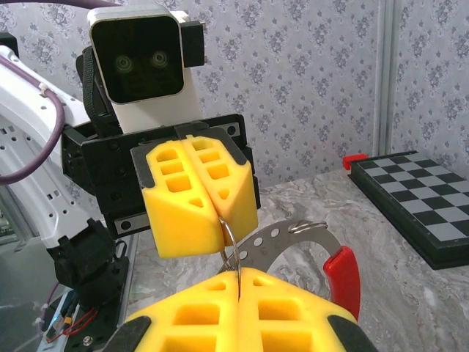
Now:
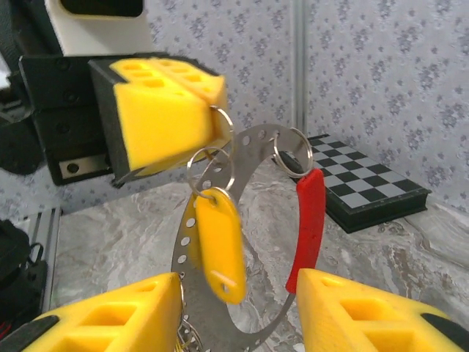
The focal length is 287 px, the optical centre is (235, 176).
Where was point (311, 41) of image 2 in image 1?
[401, 48]
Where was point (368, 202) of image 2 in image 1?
[462, 235]
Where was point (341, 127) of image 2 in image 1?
[433, 143]
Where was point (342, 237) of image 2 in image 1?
[426, 273]
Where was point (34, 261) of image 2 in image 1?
[118, 257]
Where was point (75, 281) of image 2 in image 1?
[149, 280]
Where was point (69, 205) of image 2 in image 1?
hidden
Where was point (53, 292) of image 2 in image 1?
[132, 287]
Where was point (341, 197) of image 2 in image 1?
[427, 226]
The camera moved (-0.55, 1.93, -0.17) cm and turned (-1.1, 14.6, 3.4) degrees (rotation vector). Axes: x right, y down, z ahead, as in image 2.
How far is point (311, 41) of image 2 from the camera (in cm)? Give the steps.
Match in image 1: (401, 48)
Lens distortion: small
Corrected for the turn = (401, 48) rotated by (1.1, -14.6, -3.4) degrees = (308, 48)
Disparity in y = 48 - 41 = 7 px, too small to triangulate
Depth: about 80.3 cm
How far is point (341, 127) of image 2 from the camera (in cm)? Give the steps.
Match in image 1: (433, 143)
Lens distortion: small
Corrected for the turn = (433, 143) rotated by (1.1, -14.6, -3.4) degrees = (338, 134)
Disparity in y = 134 - 127 = 7 px, too small to triangulate
Depth: about 79.5 cm
